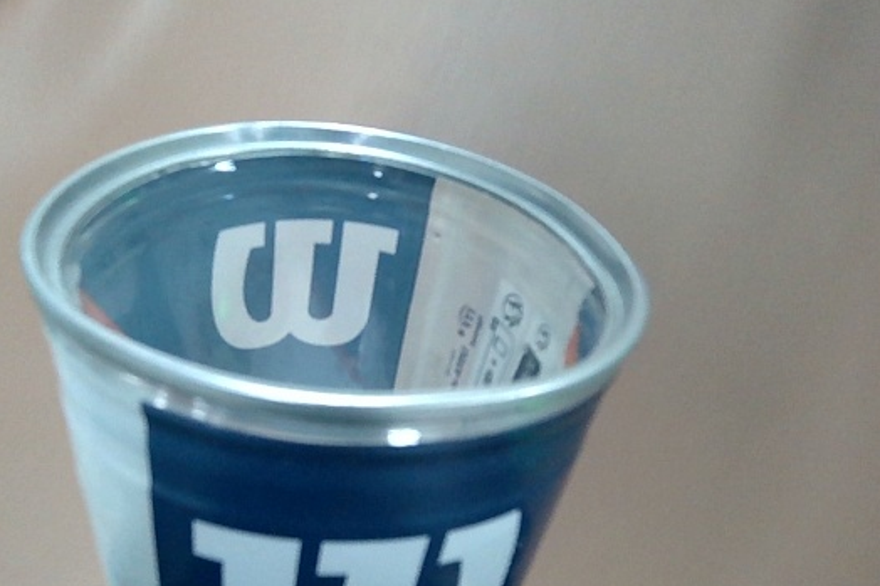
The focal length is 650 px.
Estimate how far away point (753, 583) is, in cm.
34.6
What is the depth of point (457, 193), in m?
0.120
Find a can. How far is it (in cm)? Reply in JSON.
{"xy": [338, 341], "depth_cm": 13.7}
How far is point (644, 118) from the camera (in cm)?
36.4
